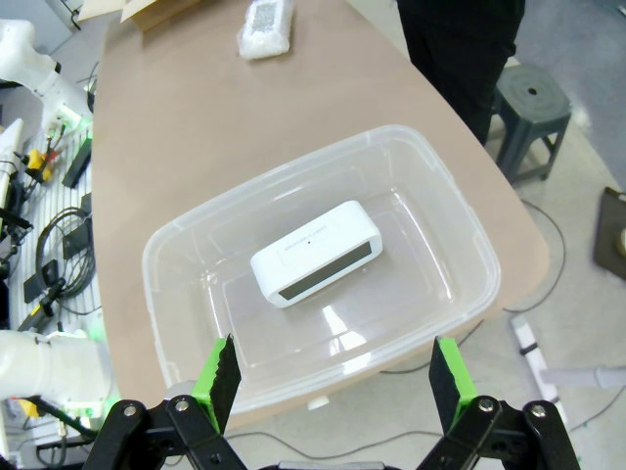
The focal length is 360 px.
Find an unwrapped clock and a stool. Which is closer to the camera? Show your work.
Unwrapped clock: at (316, 253), depth ~ 35.1 cm
Stool: at (534, 103), depth ~ 97.2 cm
Depths: 35.1 < 97.2
Closer: unwrapped clock
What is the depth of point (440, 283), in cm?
38.4
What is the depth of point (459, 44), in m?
0.58
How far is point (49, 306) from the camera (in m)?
0.64
